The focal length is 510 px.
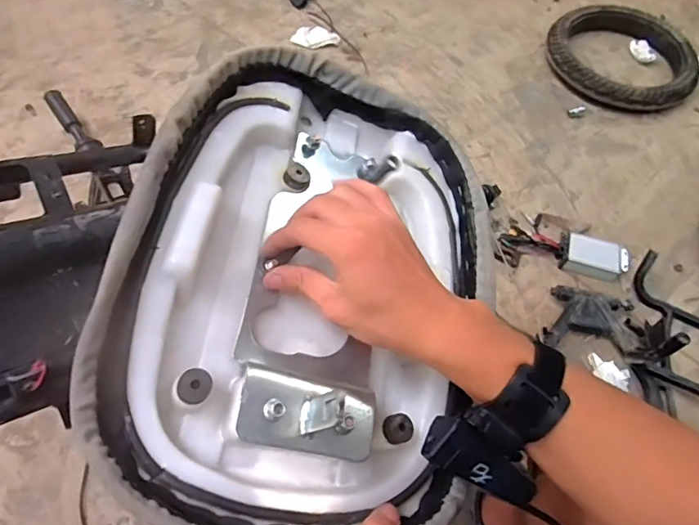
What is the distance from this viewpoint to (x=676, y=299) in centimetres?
93.7

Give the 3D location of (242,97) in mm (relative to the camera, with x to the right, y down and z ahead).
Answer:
(-83, -128, 398)

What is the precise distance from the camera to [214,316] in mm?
348

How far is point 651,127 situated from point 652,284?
40.3 centimetres

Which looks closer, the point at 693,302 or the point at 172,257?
the point at 172,257

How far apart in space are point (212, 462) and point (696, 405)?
2.790 feet

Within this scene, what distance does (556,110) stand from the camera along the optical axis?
116.7 cm

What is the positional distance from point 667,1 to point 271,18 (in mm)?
1026

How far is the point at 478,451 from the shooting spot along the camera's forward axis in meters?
0.315

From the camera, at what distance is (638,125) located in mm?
1130

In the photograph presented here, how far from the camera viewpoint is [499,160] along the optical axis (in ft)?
3.584

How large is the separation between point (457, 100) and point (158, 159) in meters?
0.978

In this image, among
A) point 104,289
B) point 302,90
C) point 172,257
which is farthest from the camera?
point 302,90

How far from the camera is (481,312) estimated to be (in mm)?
332

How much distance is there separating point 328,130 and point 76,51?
98.7cm

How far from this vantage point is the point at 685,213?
101.3cm

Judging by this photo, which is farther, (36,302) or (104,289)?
(36,302)

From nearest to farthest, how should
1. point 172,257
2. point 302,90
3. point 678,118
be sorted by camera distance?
point 172,257, point 302,90, point 678,118

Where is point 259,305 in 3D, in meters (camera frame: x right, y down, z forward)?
(-0.063, 0.030, 0.364)

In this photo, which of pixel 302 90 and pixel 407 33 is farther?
pixel 407 33

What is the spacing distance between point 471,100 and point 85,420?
109.5 centimetres

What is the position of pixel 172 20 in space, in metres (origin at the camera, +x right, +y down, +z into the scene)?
(-0.424, -0.581, 1.229)

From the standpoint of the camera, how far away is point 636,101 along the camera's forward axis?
42.97 inches
